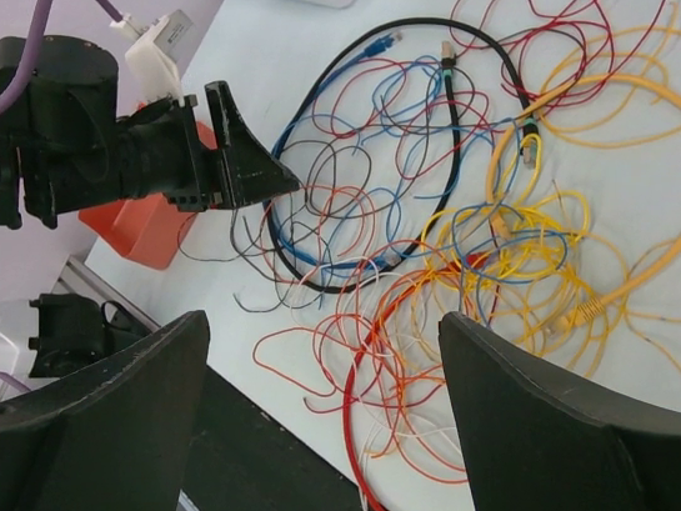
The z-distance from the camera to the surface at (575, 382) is 9.0 cm.
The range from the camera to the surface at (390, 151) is 50.4 cm.
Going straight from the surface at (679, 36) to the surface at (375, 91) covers 27.4 cm.
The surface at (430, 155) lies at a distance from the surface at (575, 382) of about 40.7 cm.
